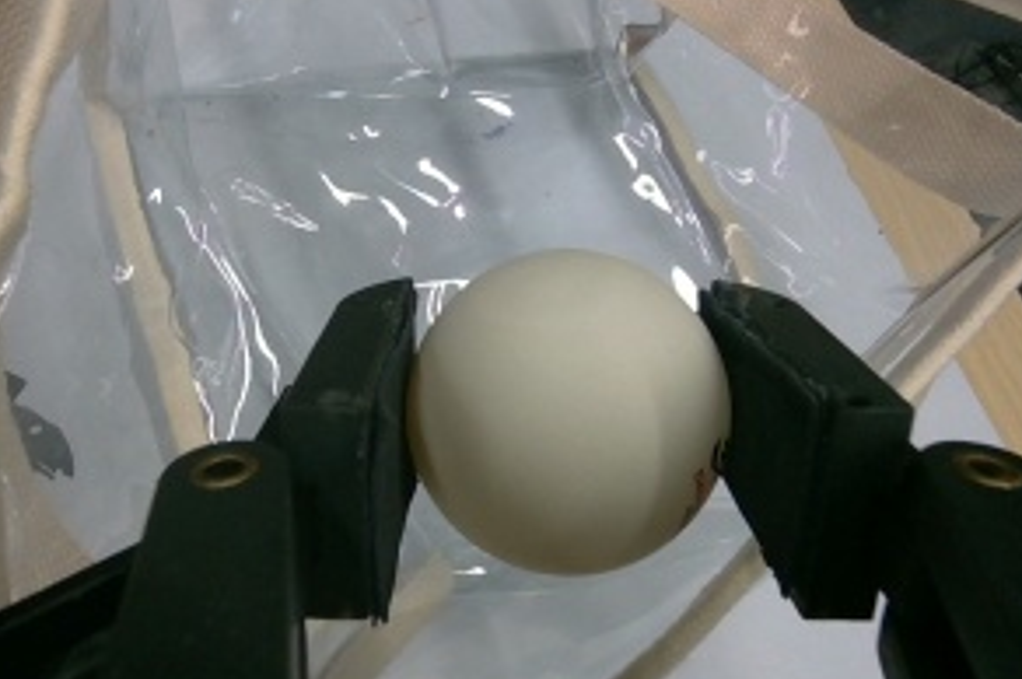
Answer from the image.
the bag located at (274, 117) range from camera (cm): 30.8
the smooth cream-white plastic ball located at (568, 379) distance to camera (cm): 8.2
the smooth cream-white plastic ball located at (568, 379) measured width (cm): 3.6
